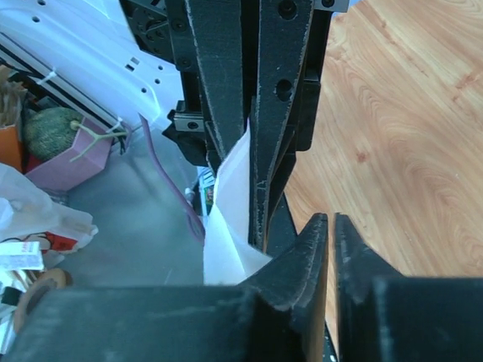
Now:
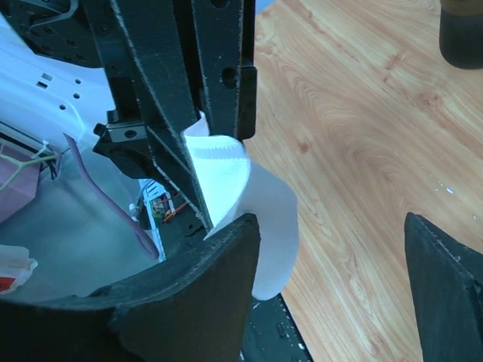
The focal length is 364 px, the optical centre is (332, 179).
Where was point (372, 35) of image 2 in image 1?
[446, 51]
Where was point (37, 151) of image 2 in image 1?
[112, 126]
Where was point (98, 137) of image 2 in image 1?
[170, 122]
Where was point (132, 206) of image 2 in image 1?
[188, 190]
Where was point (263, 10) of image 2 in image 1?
[337, 16]
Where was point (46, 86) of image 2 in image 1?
[132, 69]
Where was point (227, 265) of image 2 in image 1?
on the gripper
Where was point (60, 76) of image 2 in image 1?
[146, 61]
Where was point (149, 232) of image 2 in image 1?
[200, 218]
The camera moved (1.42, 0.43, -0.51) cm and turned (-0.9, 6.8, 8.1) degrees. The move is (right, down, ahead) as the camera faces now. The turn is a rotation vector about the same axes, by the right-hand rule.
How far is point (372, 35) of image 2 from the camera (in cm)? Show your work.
In image 1: (446, 51)
Lens distortion: small
Without the rotation = (446, 51) rotated by (0.9, -6.8, -8.1) degrees = (382, 37)
Disparity in x = 382 - 372 = 10 px
Pixels from centre = 382 - 332 = 50 px
Depth = (focal length * move right - pixels from centre * move ahead) / disparity = (364 * 1.42 - 50 * (-0.51)) / 10 = (516.88 - (-25.5)) / 10 = 542.38 / 10 = 54.2 cm
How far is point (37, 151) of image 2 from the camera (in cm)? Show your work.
In image 1: (112, 126)
Lens distortion: small
Without the rotation = (112, 126) rotated by (0.9, -6.8, -8.1) degrees = (41, 153)
Disparity in x = 41 - 37 = 4 px, too small to triangulate
Depth ≈ 69.1 cm
